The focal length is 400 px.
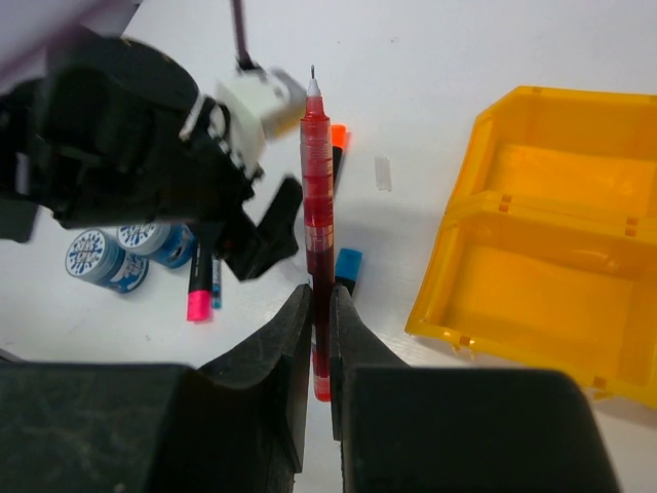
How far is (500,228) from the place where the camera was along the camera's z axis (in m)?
0.345

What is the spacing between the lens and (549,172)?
400mm

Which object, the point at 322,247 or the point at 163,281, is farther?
the point at 163,281

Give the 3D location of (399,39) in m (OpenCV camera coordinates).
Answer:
(0.084, -0.273, 0.536)

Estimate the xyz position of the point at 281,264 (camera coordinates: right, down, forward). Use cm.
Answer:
(-6.4, 2.4, 46.4)

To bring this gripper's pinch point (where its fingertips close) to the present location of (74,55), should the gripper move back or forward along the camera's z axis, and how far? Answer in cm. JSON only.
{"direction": "forward", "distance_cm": 3.4}

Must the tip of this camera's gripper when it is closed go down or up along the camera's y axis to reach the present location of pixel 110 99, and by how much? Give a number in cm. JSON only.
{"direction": "up", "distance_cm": 9.1}

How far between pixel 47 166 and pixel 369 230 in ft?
0.994

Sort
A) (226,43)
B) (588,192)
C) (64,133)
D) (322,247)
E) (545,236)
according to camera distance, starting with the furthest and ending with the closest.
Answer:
(226,43) > (588,192) > (545,236) > (64,133) > (322,247)

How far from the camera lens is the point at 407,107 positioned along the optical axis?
0.490 meters

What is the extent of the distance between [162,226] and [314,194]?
387 millimetres

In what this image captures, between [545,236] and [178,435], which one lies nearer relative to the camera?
[178,435]

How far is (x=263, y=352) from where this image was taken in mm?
84

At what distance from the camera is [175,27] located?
0.724 metres

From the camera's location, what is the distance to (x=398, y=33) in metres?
0.541

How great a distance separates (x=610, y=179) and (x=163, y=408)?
44.7cm

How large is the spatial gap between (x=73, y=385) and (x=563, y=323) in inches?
15.23

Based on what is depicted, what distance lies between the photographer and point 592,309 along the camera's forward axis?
343 millimetres

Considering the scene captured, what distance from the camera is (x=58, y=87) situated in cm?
18.6

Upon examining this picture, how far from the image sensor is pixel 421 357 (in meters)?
0.377

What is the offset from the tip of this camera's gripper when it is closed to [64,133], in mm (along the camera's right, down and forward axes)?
(-132, -75, 51)

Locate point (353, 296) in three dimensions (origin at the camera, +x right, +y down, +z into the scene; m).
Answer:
(0.017, 0.055, 0.421)

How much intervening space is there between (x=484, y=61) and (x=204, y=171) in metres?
0.375

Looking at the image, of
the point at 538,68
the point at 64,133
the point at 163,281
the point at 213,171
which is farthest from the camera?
the point at 163,281

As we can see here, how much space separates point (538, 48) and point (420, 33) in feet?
0.490

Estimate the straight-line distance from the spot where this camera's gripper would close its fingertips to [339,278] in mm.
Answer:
270

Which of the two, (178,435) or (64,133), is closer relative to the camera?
(178,435)
